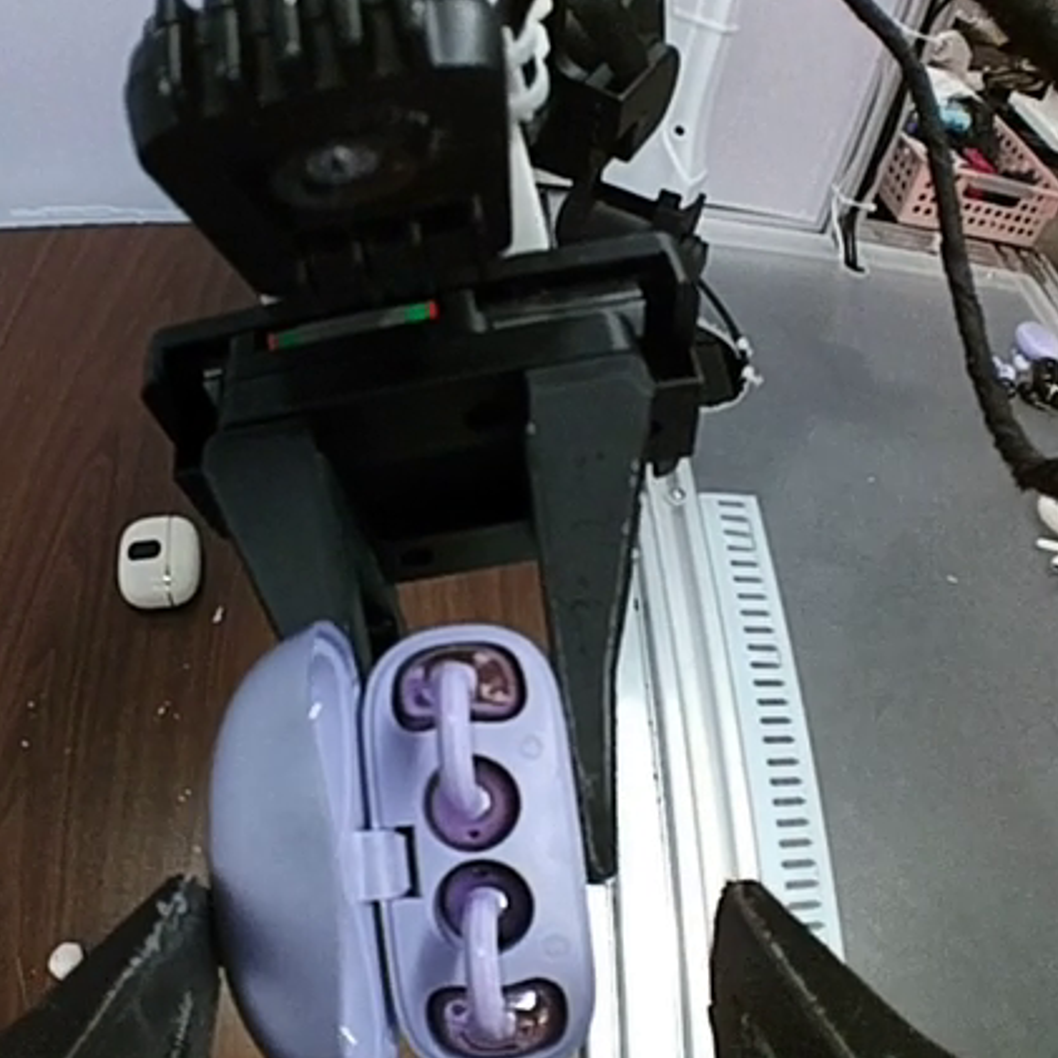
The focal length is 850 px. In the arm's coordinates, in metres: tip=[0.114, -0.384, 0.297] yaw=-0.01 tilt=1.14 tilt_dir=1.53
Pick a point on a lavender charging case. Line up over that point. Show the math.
Lavender charging case: pixel (330, 865)
Where the gripper would land: (465, 930)
Offset right in the picture ~ -0.016 m
Offset up in the picture ~ 0.005 m
Picture right, in the arm's axes = (cos(yaw), sin(yaw)) = (cos(-0.01), sin(-0.01)) = (1.000, -0.010)
Picture up, in the arm's axes = (-sin(yaw), cos(yaw)) = (0.010, 1.000)
Move = offset right * picture right + offset up * picture up = -0.016 * (1.000, -0.010) + 0.005 * (0.010, 1.000) = (-0.016, 0.005) m
New position = tip + move = (0.114, -0.384) + (-0.016, 0.005) = (0.098, -0.379) m
Distance to move = sqrt((-0.016)**2 + 0.005**2) = 0.017 m
Lined up already (within 0.02 m)? 0.017 < 0.02, so yes
